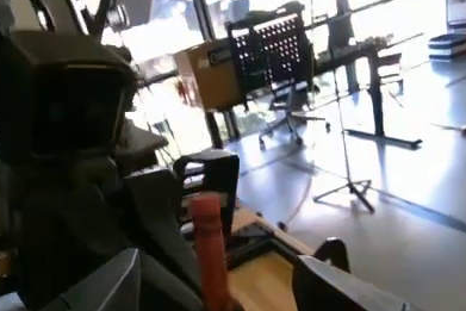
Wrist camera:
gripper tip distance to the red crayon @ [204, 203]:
2.0cm
